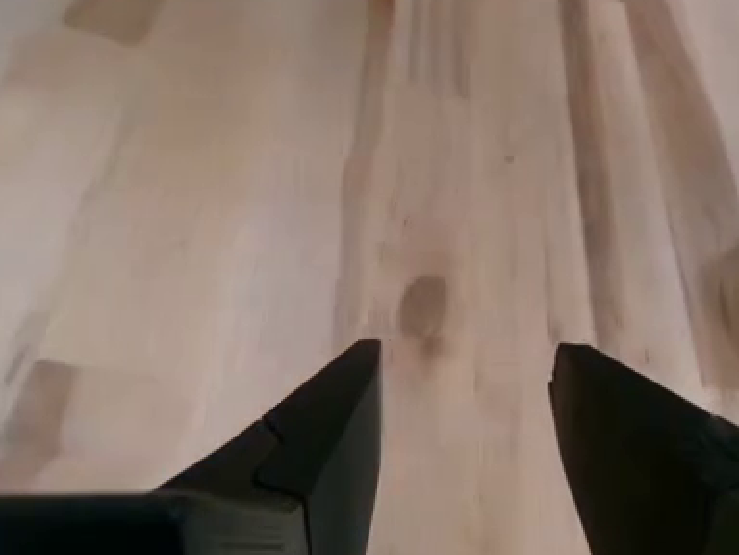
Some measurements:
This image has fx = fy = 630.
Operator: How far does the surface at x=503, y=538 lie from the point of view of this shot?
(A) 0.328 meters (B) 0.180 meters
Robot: (B)
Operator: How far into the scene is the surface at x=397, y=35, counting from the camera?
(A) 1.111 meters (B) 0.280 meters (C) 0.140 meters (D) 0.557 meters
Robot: (B)
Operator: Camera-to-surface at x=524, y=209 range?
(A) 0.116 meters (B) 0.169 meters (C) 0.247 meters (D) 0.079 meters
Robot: (C)
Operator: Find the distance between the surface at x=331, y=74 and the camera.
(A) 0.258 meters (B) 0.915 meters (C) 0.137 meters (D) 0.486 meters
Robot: (A)
